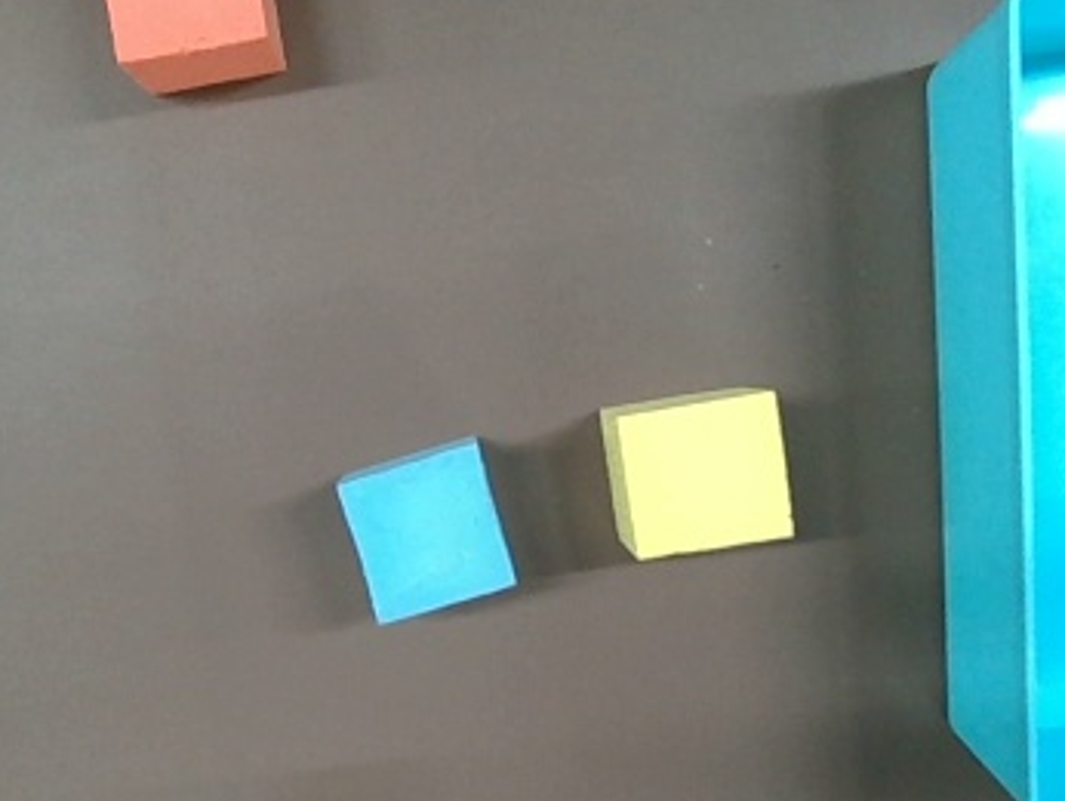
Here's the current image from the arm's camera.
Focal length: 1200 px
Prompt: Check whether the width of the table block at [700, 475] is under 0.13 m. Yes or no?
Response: yes

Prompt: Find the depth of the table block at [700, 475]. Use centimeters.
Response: 47.8 cm

